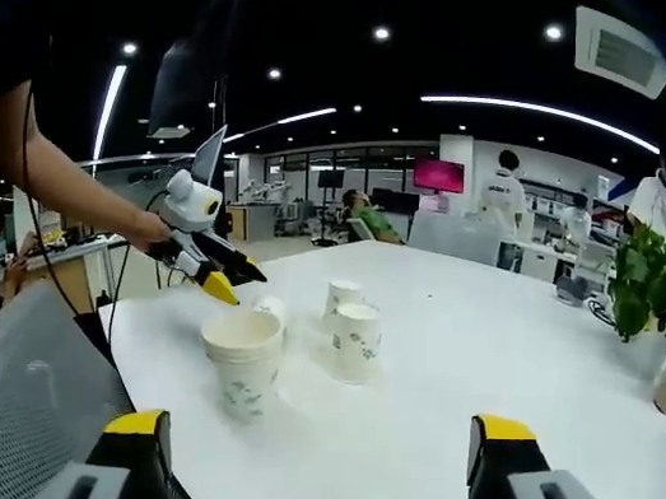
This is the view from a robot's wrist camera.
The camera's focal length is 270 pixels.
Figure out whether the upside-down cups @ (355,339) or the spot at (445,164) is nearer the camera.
The upside-down cups @ (355,339) is the nearer one.

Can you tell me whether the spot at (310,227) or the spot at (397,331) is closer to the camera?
The closer one is the spot at (397,331).

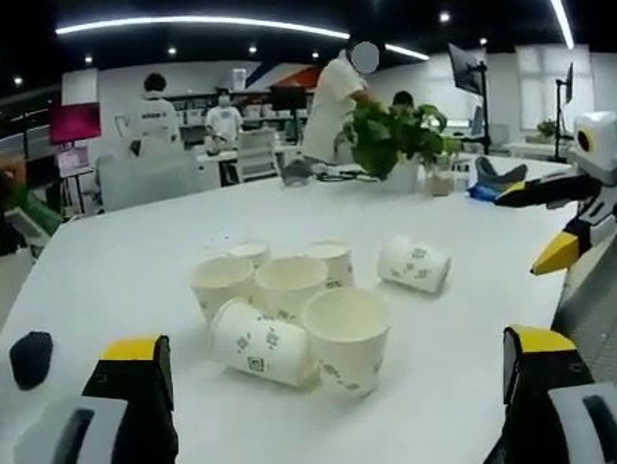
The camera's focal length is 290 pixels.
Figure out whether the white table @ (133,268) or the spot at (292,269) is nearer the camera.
The spot at (292,269) is the nearer one.

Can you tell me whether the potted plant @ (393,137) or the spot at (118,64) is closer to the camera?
The closer one is the potted plant @ (393,137).

